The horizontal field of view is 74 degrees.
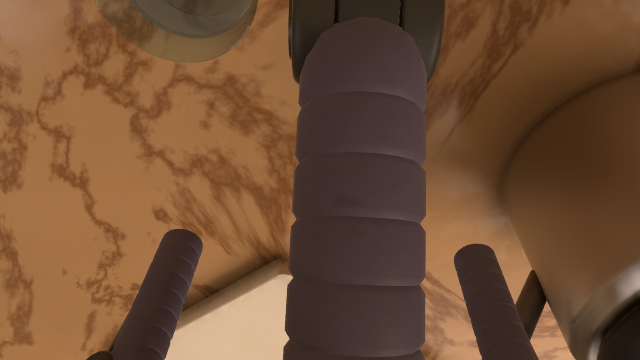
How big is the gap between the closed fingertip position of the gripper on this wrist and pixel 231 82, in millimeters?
212

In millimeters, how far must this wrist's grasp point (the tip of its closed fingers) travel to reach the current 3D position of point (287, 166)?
238

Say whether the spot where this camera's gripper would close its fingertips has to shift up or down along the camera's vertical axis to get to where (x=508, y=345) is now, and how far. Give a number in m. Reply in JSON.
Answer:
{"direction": "down", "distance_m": 0.044}

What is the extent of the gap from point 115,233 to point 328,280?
43.8 cm

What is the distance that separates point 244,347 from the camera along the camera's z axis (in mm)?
545

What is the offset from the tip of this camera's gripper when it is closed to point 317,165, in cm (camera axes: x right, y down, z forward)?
(-0.4, -0.2, -9.0)

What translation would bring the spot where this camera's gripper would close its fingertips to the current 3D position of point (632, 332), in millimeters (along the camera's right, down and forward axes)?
(161, 80, 95)

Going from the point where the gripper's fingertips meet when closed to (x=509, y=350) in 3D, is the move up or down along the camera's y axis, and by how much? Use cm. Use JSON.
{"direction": "down", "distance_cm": 4.5}

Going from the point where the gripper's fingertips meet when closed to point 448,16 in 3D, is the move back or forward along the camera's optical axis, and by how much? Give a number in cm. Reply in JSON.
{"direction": "forward", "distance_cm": 15.4}

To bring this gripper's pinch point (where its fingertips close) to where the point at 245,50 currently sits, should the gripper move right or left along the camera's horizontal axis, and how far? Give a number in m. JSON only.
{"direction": "left", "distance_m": 0.057}

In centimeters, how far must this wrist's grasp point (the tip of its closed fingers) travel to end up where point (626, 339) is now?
20.6

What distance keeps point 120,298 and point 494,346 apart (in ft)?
1.560

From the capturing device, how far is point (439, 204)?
1.285 ft

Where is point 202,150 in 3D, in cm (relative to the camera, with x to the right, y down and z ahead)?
(-9.8, -2.5, 35.8)

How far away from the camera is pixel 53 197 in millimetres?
395

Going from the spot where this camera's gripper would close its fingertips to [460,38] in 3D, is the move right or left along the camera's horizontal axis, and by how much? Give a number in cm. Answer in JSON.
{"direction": "right", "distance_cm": 9.2}

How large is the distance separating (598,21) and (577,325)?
19.8 centimetres

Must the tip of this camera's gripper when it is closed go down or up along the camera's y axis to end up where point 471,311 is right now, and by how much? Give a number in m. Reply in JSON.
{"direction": "down", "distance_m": 0.039}

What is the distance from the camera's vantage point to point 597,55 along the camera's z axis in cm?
30.0

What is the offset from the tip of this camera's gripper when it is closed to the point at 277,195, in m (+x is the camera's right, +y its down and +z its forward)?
(-0.043, 0.014, 0.257)
